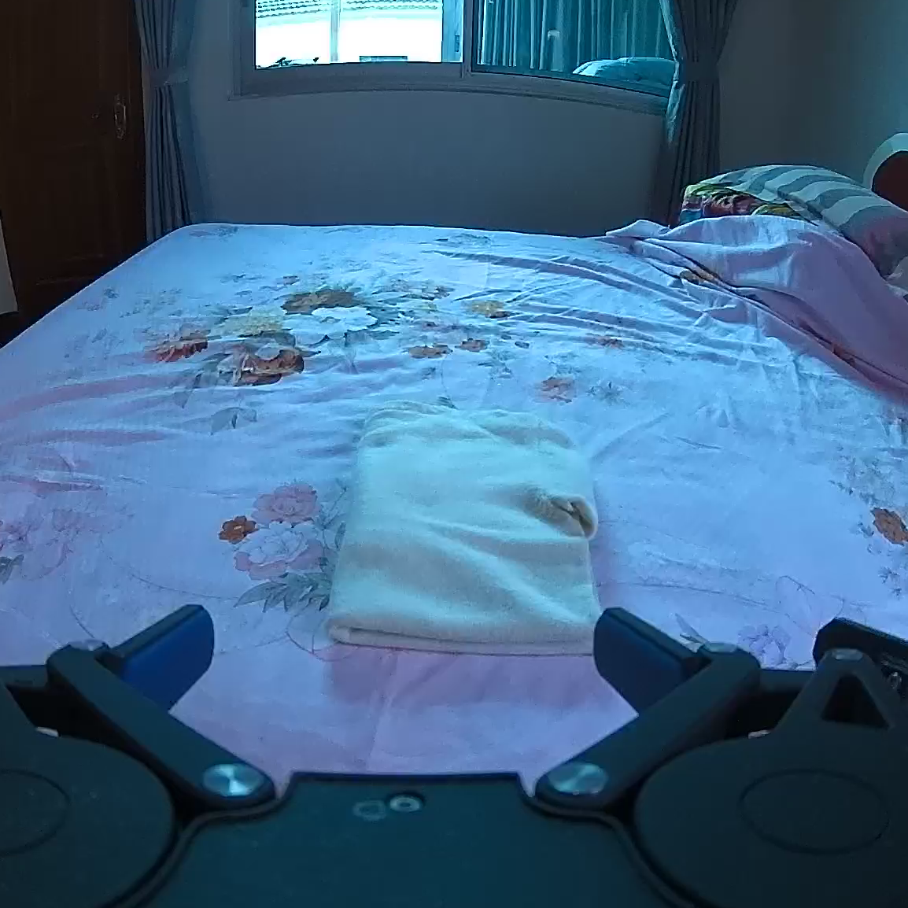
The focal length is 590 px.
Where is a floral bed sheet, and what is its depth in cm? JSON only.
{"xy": [106, 443], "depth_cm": 58.3}
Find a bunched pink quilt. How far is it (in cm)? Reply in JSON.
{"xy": [775, 271], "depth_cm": 87.0}
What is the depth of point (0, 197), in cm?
203.1
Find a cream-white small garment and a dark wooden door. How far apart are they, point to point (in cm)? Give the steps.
Cream-white small garment: at (468, 526), depth: about 43.3 cm
Dark wooden door: at (59, 121), depth: about 183.2 cm
Difference across the image: about 216.7 cm
Depth difference = 183.2 - 43.3 = 139.9 cm
Total distance = sqrt(difference across the image^2 + depth difference^2) = sqrt(216.7^2 + 139.9^2) = 257.9 cm
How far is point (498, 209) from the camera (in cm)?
197.4
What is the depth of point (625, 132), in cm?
178.2
